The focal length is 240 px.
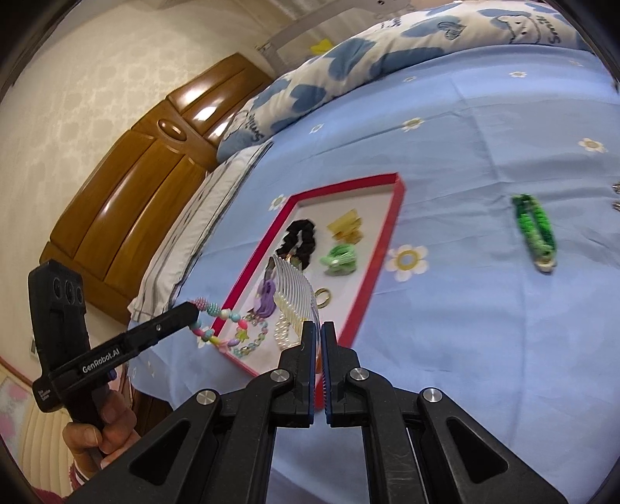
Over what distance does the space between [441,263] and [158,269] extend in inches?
28.29

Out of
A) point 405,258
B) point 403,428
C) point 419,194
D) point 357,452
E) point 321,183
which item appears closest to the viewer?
point 403,428

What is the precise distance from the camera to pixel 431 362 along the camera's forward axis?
159 mm

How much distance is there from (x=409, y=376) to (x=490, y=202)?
19.4 centimetres

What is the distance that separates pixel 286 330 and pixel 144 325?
0.529ft

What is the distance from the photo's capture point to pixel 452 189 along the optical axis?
238 millimetres

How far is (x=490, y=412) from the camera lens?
107mm

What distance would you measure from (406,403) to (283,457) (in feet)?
0.575

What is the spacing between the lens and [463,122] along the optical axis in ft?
0.906

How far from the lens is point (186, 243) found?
2.030 ft

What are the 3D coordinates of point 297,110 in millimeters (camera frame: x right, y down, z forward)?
(-65, -580, 754)

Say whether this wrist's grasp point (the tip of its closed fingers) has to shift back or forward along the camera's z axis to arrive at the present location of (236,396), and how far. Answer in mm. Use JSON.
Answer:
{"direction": "back", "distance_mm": 58}

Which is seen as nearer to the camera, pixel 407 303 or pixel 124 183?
pixel 407 303

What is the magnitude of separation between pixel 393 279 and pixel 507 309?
11.6 centimetres

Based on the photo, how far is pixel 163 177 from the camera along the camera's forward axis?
0.876 m

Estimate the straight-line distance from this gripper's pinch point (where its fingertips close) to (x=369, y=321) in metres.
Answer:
0.101

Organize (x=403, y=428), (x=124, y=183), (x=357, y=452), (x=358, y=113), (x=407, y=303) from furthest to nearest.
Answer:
(x=124, y=183) → (x=358, y=113) → (x=407, y=303) → (x=357, y=452) → (x=403, y=428)

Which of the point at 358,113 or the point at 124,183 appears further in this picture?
the point at 124,183

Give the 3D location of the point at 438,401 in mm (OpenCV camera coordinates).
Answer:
(40, 44, 62)

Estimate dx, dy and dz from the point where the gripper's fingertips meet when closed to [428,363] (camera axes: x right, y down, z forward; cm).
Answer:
(8.7, 3.9, 3.1)

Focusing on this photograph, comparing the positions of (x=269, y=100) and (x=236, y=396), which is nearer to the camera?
(x=236, y=396)

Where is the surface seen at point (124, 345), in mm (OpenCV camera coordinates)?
(-126, 53, 114)

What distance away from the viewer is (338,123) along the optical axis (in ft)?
1.798

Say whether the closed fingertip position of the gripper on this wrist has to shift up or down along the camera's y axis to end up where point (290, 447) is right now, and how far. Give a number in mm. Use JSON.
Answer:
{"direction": "down", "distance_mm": 131}

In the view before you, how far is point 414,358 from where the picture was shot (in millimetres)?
170

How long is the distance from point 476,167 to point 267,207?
40.9 centimetres

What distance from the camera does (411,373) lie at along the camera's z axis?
6.44 inches
